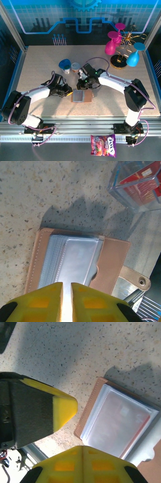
How far should the fingers shift up or down, in the wrist frame, to be in line with the red card seen at <142, 184>? Tell me briefly. -> 64 millimetres up.
Should the TCP slide left or right to align with the red card seen at <142, 184>? Tell me briefly. -> From what I can see, right.
How much approach distance remains between the fingertips and the red card seen at <142, 184>? Tell me briefly. -> Looks like 94 millimetres.
